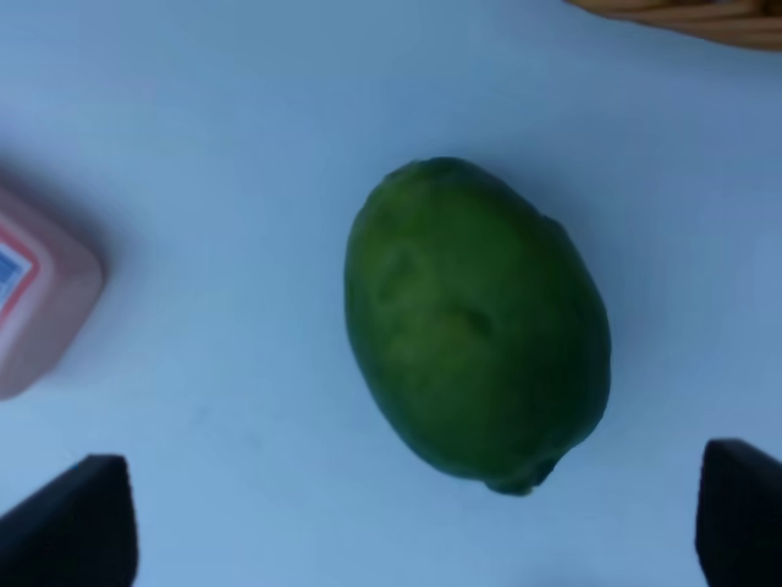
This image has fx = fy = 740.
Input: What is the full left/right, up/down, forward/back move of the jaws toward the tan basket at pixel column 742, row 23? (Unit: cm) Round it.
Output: 8 right, 6 up, 8 forward
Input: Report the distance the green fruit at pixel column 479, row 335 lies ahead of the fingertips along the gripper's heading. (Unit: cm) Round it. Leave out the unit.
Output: 5
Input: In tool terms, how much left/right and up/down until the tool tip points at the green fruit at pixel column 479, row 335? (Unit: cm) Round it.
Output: 2 right, 0 up
